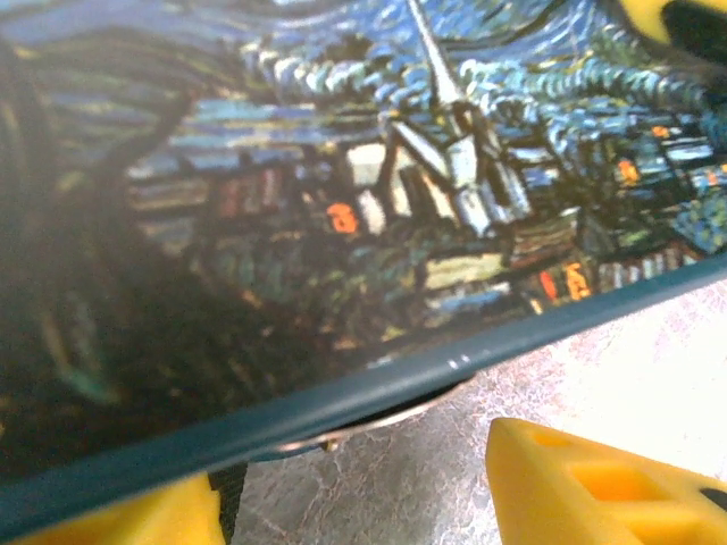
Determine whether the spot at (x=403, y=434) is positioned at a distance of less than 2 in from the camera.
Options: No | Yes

No

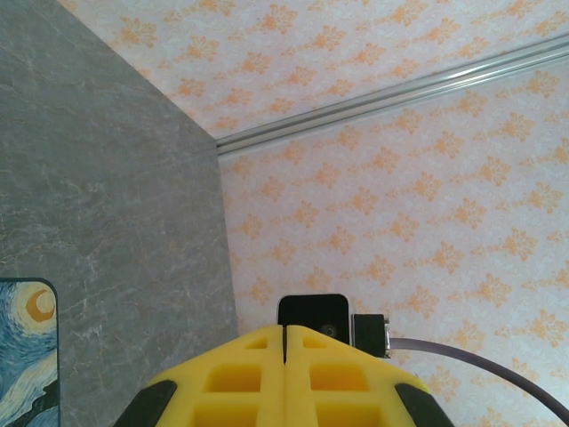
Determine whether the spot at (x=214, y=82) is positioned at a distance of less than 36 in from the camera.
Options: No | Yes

Yes

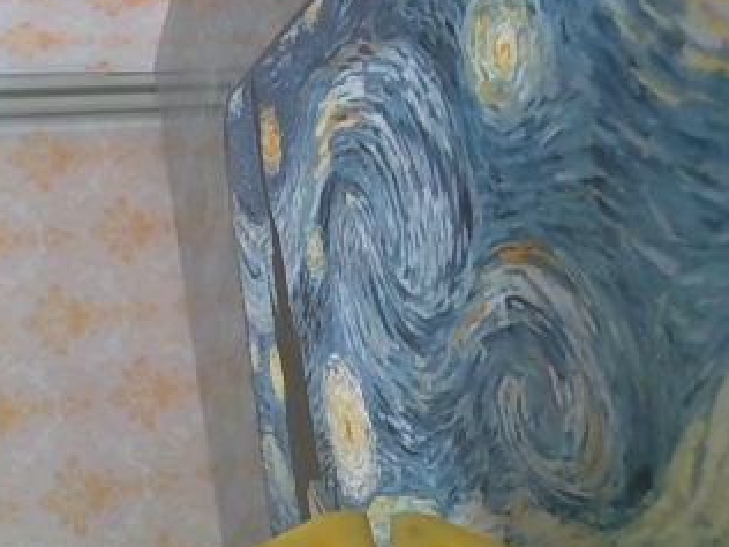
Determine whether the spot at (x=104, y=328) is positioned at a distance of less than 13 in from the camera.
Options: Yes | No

No

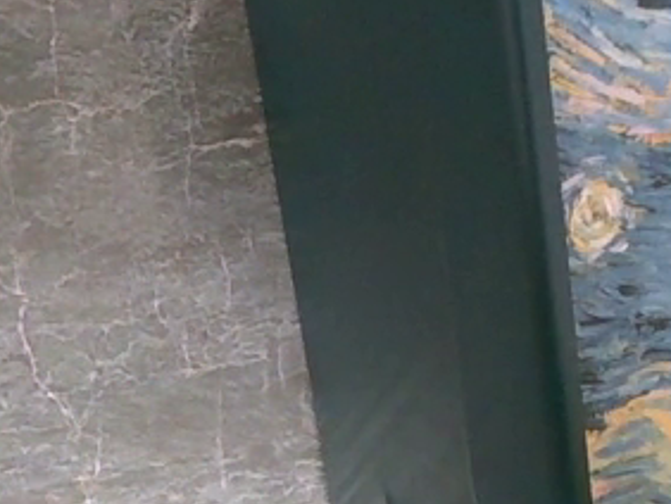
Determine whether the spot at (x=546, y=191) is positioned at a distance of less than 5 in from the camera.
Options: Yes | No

Yes

